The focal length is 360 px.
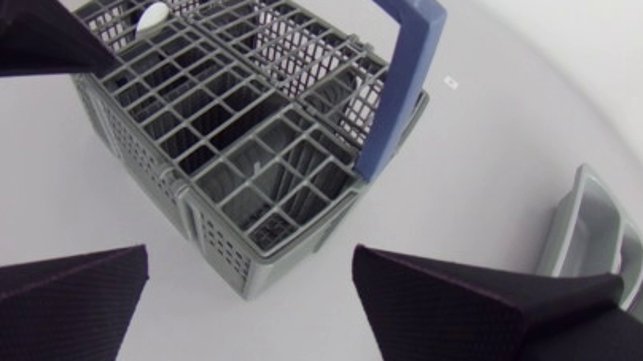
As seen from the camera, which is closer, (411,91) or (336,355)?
(411,91)

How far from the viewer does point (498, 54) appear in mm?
494

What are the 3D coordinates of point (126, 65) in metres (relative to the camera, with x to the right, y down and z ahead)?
(-0.110, -0.066, 0.178)

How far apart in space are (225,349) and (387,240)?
6.07 inches

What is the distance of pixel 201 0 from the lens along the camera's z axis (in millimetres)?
224

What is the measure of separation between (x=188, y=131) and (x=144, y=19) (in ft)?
0.301

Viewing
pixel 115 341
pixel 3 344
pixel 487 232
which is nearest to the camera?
pixel 3 344

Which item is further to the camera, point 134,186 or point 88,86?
point 134,186

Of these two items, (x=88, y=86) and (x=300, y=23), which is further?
(x=300, y=23)

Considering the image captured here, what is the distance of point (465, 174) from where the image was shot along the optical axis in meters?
0.354

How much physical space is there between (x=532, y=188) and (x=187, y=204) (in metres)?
0.372

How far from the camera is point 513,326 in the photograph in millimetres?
52

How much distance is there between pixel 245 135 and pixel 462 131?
0.292 m

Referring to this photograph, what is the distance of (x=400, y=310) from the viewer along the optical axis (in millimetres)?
90

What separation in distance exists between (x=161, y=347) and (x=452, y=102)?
386 mm

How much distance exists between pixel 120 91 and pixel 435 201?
0.276 meters

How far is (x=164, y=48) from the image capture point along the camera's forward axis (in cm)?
19.1

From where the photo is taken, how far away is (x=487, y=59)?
0.476 metres

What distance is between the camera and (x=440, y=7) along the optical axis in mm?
109

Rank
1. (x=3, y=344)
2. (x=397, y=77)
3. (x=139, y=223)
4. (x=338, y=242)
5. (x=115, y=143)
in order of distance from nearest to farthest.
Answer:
(x=3, y=344) → (x=397, y=77) → (x=115, y=143) → (x=139, y=223) → (x=338, y=242)

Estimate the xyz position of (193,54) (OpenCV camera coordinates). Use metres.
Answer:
(-0.074, -0.075, 0.196)

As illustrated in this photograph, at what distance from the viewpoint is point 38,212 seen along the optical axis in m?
0.232

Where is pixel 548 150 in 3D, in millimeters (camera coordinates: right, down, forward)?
(305, -34, 413)
